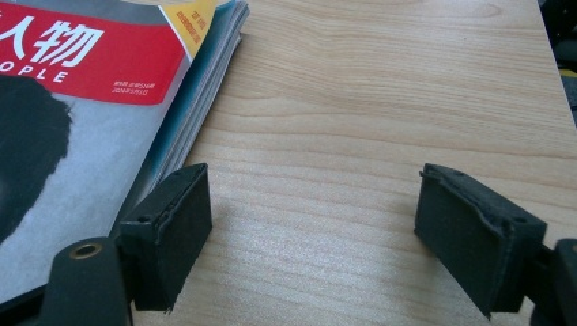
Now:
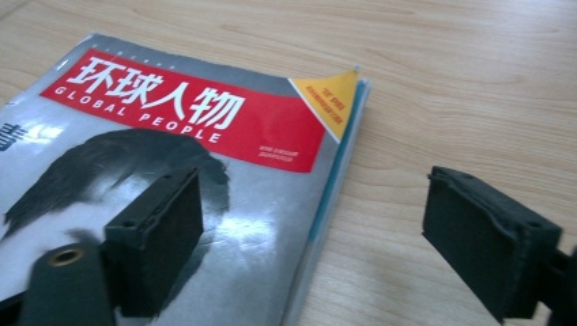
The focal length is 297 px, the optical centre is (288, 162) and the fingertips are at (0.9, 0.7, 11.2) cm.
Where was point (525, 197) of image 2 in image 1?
[414, 116]
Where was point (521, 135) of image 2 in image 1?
[416, 53]
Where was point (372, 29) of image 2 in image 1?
out of view
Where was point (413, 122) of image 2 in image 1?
[302, 48]
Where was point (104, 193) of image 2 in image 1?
out of view
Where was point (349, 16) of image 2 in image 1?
out of view
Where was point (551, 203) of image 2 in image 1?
[440, 119]
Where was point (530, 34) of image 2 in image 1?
out of view
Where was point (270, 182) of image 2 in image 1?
[119, 120]
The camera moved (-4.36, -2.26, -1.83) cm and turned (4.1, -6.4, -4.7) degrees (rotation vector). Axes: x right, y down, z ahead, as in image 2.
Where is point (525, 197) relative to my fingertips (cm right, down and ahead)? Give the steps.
In image 1: (414, 116)
Lens distortion: small
Without the rotation = (414, 116) rotated by (-4.1, 6.4, 4.7) degrees = (457, 148)
Parallax in x = 457 - 525 = -68 px
Pixels from centre = 457 - 288 = 169 px
Depth = (focal length * move right - pixels from centre * move ahead) / parallax = (297 * (-4.36) - 169 * (-1.83)) / (-68) = (-1294.92 - (-309.27)) / (-68) = -985.65 / (-68) = 14.5 cm
Right of the camera ~ 11.8 cm
Down from the camera ~ 1.7 cm
Offset = (right, down, depth) - fingertips = (11.8, 1.7, 14.5) - (0.9, 0.7, 11.2) = (10.9, 1.0, 3.3) cm
Is that point where the fingertips would close? no
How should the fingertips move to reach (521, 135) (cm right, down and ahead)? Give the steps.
In image 1: (416, 53)
Lens distortion: small
Without the rotation = (416, 53) rotated by (-4.1, 6.4, 4.7) degrees = (462, 83)
Parallax in x = 462 - 521 = -59 px
Pixels from centre = 462 - 288 = 174 px
Depth = (focal length * move right - pixels from centre * move ahead) / parallax = (297 * (-4.36) - 174 * (-1.83)) / (-59) = (-1294.92 - (-318.42)) / (-59) = -976.5 / (-59) = 16.6 cm
Right of the camera ~ 13.3 cm
Down from the camera ~ -1.6 cm
Offset = (right, down, depth) - fingertips = (13.3, -1.6, 16.6) - (0.9, 0.7, 11.2) = (12.4, -2.3, 5.4) cm
Is that point where the fingertips would close? no
